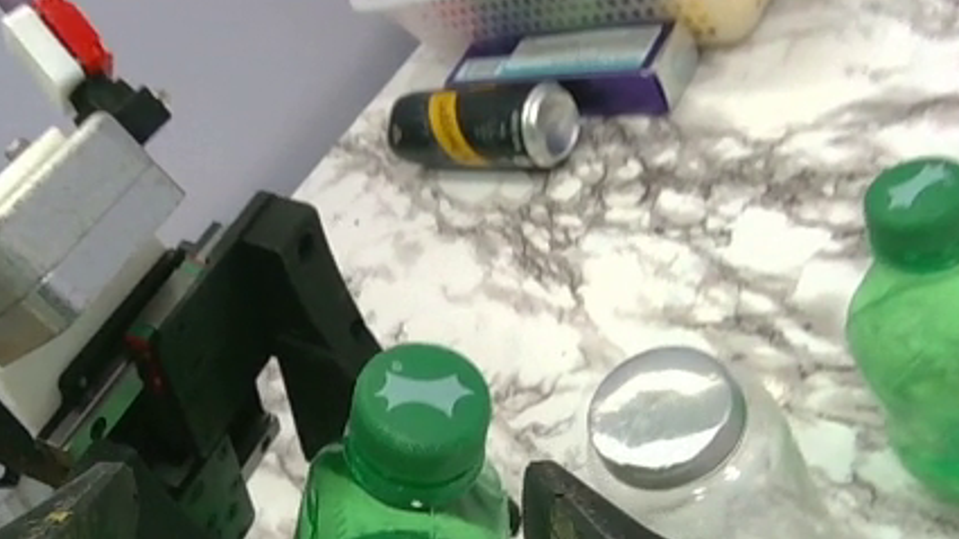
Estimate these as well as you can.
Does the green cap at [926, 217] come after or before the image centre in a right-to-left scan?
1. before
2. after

1

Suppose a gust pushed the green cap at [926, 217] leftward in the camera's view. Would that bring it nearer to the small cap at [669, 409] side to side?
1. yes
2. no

1

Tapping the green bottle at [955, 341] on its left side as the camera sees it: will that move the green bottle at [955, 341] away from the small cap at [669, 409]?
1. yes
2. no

1

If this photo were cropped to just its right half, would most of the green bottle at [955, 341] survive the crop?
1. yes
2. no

1

